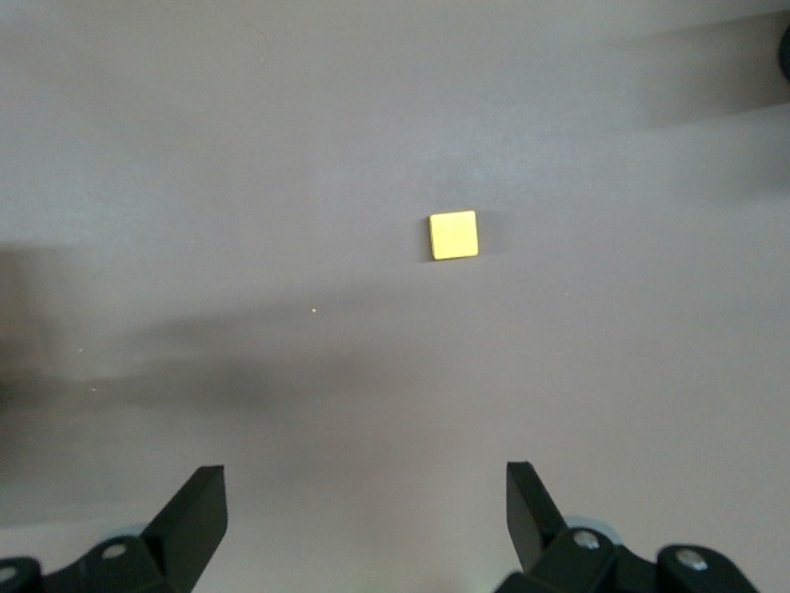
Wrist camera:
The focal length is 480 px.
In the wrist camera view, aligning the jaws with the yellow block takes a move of eight centimetres to the right and nine centimetres up.
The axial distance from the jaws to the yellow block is thirty-eight centimetres.
